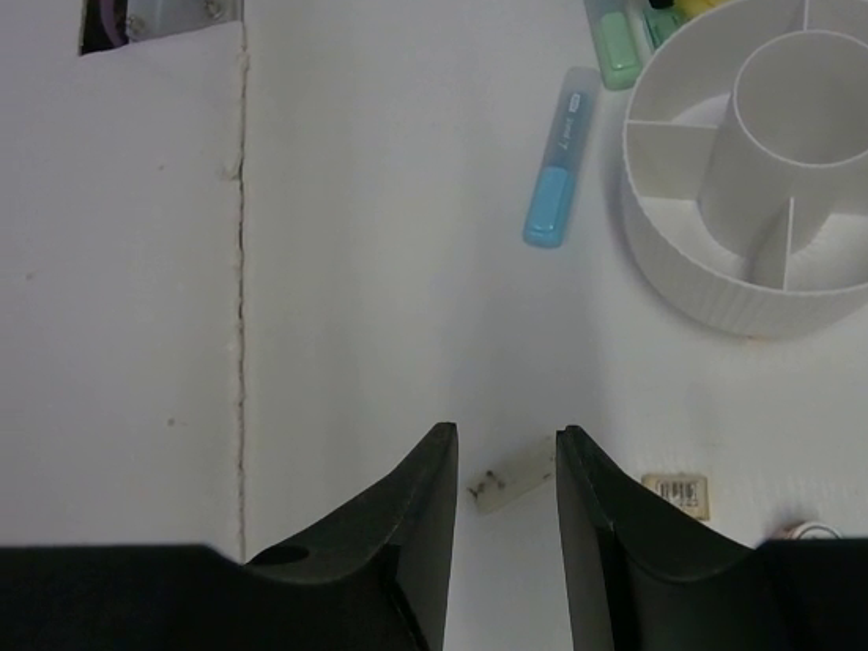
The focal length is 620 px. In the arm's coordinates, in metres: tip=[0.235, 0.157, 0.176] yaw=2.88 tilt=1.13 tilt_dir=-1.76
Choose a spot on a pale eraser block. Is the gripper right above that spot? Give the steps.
Pale eraser block: at (514, 484)
Spot straight below the gripper: (565, 488)
Offset right in the picture ≈ -0.025 m
Offset up in the picture ≈ 0.002 m
Picture right, in the arm's axes = (cos(yaw), sin(yaw)) = (cos(2.88), sin(2.88)) = (-0.966, 0.259)
Picture up, in the arm's axes = (-sin(yaw), cos(yaw)) = (-0.259, -0.966)
Move = offset right × picture right + offset up × picture up = -0.025 × (-0.966, 0.259) + 0.002 × (-0.259, -0.966) = (0.024, -0.008) m
New position = tip + move = (0.235, 0.157) + (0.024, -0.008) = (0.259, 0.149) m
Distance to move = √(0.024² + (-0.008)²) = 0.025 m
Lined up (within 0.02 m)? 0.025 ≥ 0.02, so no
